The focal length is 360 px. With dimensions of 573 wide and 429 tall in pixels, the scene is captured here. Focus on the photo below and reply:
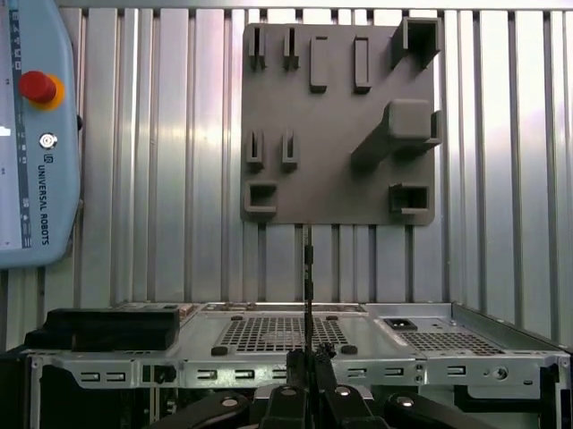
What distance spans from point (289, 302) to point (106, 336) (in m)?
0.183

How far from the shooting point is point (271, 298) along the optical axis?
37.8 cm

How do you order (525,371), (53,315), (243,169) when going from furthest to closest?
1. (243,169)
2. (53,315)
3. (525,371)

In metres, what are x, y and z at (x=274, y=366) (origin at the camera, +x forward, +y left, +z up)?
(0.207, 0.006, -0.087)

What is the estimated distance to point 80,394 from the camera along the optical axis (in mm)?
214

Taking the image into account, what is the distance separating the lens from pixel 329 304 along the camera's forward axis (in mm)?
371

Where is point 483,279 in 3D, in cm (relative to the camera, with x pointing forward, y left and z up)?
(38.1, -21.4, -6.5)

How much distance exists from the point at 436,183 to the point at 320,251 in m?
0.146

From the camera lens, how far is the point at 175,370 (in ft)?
0.681

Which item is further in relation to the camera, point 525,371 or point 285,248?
point 285,248

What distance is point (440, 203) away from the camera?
384 mm

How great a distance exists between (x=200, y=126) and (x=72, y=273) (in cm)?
20.9

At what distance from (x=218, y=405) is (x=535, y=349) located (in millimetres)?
241

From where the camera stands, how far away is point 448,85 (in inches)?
15.32

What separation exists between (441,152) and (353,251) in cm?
14.6

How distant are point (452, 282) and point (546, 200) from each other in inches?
5.46

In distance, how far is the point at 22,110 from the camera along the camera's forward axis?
354 mm

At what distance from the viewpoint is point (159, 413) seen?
0.300m

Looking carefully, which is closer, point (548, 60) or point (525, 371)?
point (525, 371)

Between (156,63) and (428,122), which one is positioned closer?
(428,122)

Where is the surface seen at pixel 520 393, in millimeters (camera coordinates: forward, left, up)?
(211, -141, -105)

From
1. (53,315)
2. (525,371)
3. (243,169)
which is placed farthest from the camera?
(243,169)

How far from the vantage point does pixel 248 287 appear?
0.379 meters
